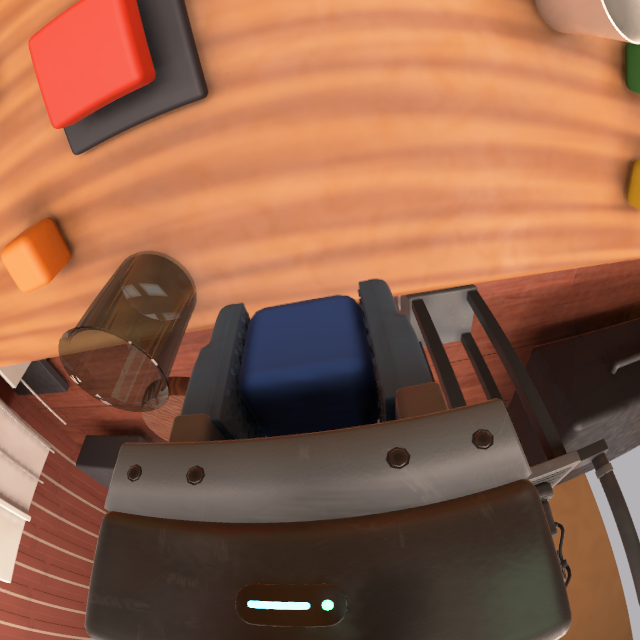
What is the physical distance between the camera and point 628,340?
103.2cm

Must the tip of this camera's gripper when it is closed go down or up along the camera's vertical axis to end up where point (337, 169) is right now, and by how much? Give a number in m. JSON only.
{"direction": "up", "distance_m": 0.096}

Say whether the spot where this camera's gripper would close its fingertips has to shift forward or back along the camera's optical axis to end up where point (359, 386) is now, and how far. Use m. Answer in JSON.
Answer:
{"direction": "back", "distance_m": 0.040}

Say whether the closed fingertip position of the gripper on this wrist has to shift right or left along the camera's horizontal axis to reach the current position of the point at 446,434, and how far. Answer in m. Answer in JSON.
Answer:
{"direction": "right", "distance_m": 0.030}

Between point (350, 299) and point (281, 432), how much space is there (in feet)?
0.170

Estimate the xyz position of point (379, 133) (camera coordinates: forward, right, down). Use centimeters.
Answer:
(17.0, 3.6, -11.1)

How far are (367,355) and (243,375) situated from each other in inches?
1.49

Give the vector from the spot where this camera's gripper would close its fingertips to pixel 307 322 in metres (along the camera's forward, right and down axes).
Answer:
(-0.025, 0.000, -0.003)

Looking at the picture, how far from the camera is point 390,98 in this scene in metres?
0.156

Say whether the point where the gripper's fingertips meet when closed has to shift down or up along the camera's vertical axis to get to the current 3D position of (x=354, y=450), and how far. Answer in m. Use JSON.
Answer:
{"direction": "down", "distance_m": 0.023}

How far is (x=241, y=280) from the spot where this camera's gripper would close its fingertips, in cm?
12.2

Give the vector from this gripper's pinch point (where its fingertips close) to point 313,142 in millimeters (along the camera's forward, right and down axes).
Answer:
(42, 0, -109)

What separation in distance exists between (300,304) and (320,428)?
44 mm

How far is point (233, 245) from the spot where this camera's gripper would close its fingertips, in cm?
11.6

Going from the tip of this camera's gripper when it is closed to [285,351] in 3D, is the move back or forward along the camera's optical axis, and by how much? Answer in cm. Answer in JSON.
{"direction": "back", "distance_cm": 3.3}

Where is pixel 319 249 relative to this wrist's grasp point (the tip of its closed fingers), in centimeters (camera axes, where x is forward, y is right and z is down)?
(9.1, 0.4, -5.2)

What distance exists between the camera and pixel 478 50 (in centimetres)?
13.1

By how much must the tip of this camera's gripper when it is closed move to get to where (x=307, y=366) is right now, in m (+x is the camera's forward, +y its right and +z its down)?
(-0.039, 0.001, 0.010)

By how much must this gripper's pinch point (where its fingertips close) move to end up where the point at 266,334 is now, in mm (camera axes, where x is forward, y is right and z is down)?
(-25, -13, 1)

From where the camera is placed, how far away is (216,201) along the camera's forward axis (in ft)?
0.638
